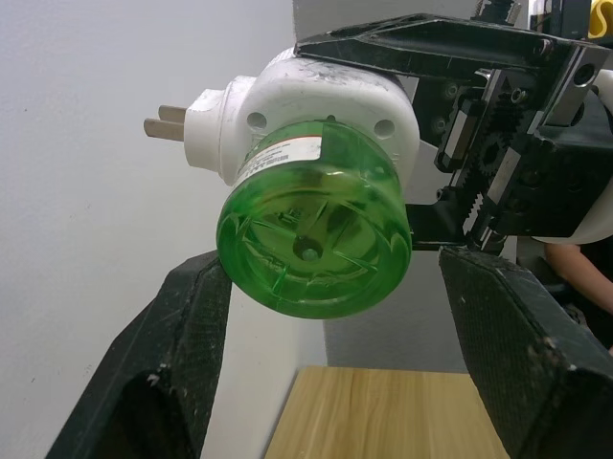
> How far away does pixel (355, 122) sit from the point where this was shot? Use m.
0.099 meters
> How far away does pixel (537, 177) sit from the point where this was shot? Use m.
0.111 meters
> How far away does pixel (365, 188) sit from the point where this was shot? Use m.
0.080 meters
